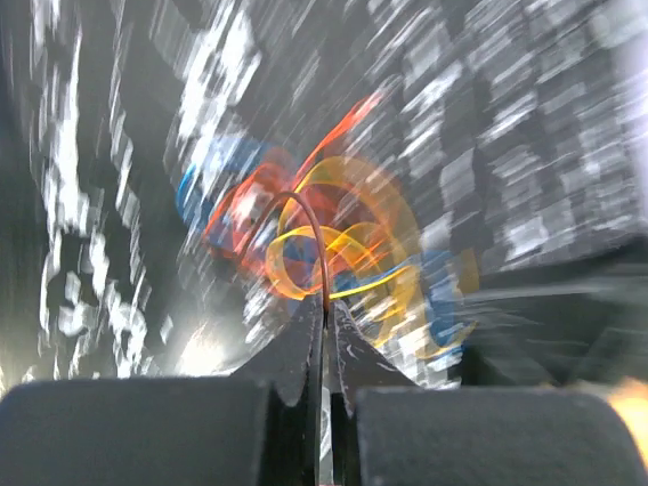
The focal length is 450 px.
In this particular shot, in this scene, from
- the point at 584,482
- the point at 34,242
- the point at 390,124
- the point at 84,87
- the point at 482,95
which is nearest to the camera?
the point at 584,482

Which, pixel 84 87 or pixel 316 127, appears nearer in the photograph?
pixel 84 87

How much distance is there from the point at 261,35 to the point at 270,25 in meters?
0.014

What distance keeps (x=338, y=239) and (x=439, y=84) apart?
20.0 centimetres

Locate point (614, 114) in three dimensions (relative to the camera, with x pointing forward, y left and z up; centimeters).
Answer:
(56.6, -37.7, 16.7)

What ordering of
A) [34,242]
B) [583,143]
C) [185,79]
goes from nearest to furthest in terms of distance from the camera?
[34,242], [185,79], [583,143]

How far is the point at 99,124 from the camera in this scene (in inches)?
12.65

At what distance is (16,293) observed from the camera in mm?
291

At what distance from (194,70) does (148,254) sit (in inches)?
5.88

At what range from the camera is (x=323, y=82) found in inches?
15.67

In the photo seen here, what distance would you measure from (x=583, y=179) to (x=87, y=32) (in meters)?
0.531

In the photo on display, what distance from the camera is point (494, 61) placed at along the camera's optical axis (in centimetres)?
48.7

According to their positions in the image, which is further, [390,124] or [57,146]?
[390,124]

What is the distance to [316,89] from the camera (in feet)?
1.294

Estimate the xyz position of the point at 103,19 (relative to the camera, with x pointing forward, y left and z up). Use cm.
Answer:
(33.0, 16.2, 16.3)

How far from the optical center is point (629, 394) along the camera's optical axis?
196 millimetres

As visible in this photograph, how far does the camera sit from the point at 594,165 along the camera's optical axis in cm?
54.0

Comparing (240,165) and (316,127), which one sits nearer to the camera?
(240,165)

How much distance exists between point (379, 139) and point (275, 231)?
5.31 inches

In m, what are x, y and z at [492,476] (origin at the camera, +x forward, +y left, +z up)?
(0.031, -0.012, -0.017)

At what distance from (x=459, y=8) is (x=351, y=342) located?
0.480 m

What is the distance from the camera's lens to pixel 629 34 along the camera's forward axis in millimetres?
595

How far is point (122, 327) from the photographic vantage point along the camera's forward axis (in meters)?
0.314
